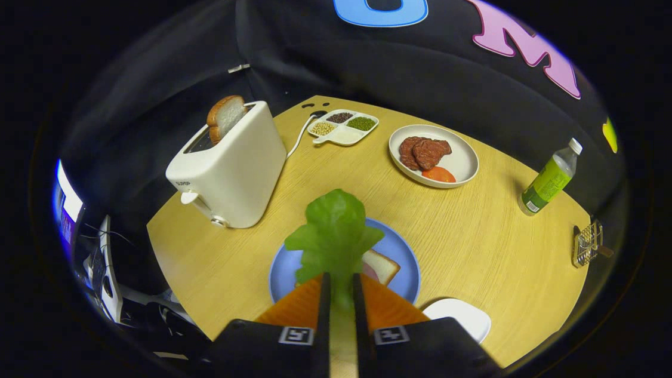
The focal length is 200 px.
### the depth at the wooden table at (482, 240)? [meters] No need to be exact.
It's roughly 0.25 m from the lens.

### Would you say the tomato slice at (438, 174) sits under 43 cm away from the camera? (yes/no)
yes

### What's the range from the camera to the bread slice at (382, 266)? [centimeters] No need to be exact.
It's 23 cm away.

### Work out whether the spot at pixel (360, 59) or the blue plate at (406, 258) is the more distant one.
The more distant is the spot at pixel (360, 59).

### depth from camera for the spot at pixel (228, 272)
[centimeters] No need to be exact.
Maybe 26 cm.

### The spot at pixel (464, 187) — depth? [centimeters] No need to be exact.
Maybe 32 cm.

